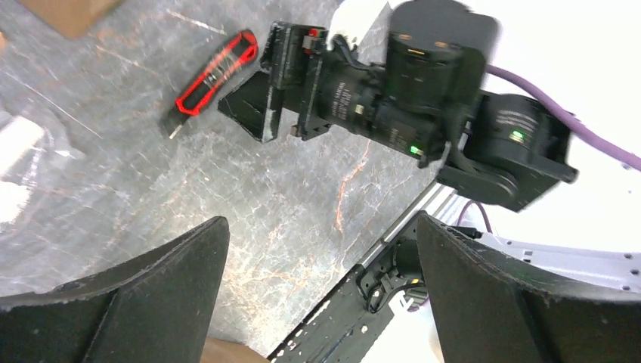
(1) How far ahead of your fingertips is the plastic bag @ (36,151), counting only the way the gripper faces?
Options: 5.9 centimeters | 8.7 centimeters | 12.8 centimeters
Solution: 12.8 centimeters
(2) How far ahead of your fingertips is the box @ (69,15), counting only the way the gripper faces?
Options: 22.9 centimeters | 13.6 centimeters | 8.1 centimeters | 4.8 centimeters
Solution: 22.9 centimeters
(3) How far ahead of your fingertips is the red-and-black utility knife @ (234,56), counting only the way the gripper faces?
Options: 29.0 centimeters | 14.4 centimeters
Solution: 29.0 centimeters
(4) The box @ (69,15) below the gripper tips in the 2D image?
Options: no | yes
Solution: no
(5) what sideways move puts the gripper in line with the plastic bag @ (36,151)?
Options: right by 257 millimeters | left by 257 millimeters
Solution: left by 257 millimeters
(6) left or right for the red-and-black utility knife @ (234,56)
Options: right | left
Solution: left
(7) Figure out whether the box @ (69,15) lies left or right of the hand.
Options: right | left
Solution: left
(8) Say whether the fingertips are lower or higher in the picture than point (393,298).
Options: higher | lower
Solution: higher
